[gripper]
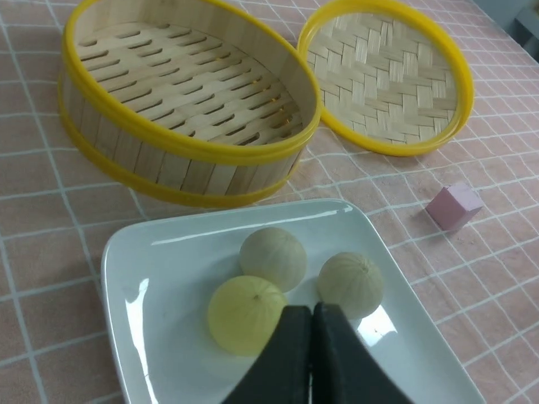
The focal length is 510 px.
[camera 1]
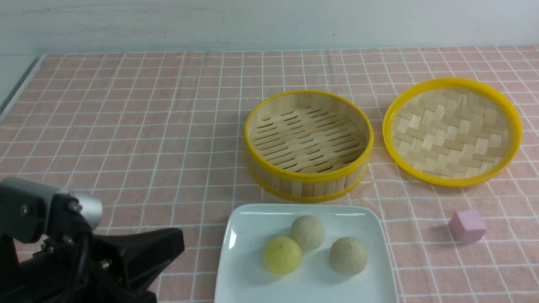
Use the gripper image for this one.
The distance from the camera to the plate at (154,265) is 35.3 centimetres.
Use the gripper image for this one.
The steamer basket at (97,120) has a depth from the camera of 36.5 centimetres.
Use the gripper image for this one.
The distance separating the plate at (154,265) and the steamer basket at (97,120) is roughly 11.0 centimetres.
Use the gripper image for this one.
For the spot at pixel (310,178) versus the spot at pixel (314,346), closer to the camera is the spot at pixel (314,346).
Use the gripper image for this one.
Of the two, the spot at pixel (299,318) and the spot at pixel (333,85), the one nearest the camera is the spot at pixel (299,318).
